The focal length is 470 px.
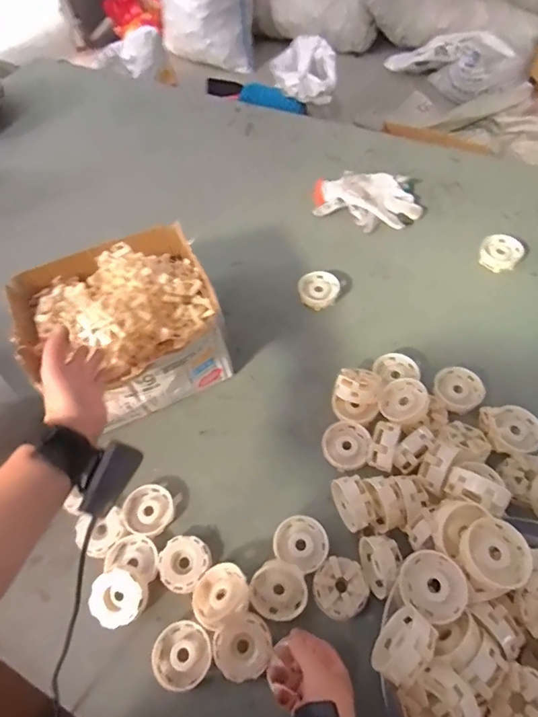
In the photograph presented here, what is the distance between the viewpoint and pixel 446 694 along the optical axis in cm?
43.6

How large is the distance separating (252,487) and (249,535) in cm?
6.6

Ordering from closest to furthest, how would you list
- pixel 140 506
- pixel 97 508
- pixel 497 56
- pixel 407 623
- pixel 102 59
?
pixel 97 508
pixel 407 623
pixel 140 506
pixel 102 59
pixel 497 56

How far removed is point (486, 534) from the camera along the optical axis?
0.498 m

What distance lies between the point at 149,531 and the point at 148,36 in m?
1.612

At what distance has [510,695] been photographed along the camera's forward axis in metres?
0.437

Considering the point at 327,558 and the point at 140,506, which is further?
the point at 140,506

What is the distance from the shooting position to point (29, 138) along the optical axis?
1222mm

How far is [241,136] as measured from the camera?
1121mm

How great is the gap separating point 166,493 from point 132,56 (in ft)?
5.190

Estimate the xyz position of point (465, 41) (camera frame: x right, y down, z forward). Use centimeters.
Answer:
(91.7, -147.9, 216.9)

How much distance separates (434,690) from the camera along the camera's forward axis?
0.443 m

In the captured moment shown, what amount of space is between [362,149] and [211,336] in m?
0.650

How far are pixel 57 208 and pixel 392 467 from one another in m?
0.904

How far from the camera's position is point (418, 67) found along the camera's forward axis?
2.355 meters

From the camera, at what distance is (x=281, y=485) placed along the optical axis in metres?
0.659

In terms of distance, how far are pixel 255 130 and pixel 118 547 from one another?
976 mm

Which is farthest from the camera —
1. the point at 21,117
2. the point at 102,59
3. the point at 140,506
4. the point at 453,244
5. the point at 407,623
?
the point at 102,59

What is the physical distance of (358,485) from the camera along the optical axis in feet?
1.957

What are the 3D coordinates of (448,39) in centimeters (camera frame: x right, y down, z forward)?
(87.1, -155.1, 226.1)

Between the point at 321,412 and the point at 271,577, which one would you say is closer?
the point at 271,577

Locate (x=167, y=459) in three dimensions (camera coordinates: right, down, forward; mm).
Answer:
(-150, 149, 690)
